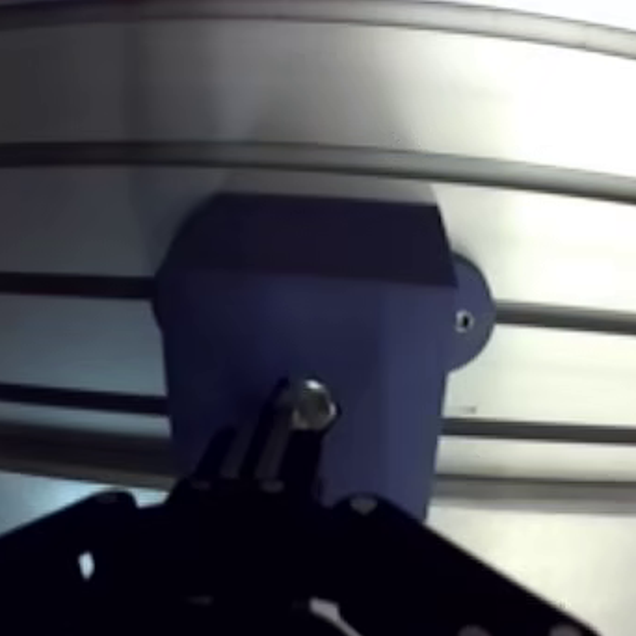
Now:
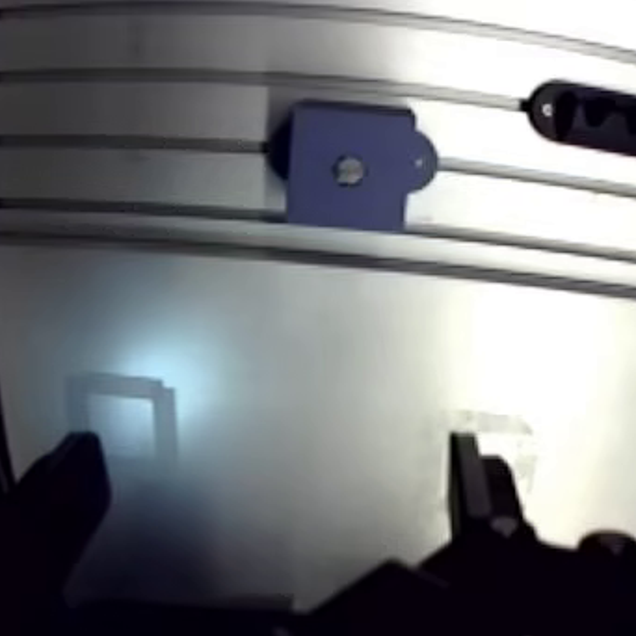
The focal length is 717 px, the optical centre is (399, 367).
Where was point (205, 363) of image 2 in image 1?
hidden
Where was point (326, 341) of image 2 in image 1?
hidden
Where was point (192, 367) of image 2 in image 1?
hidden
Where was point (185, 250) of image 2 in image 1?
[40, 462]
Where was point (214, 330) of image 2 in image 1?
hidden
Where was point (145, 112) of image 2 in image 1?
out of view
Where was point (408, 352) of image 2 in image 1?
hidden
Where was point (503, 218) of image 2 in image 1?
[607, 403]
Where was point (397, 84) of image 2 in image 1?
[411, 157]
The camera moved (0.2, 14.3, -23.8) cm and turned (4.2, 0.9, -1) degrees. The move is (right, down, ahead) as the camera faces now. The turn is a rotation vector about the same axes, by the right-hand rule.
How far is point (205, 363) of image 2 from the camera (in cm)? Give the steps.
Match in image 1: hidden, so can't triangulate
Estimated depth ~ 53.6 cm
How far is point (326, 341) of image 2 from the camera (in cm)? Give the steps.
Match in image 1: hidden, so can't triangulate
Estimated depth ~ 53.2 cm
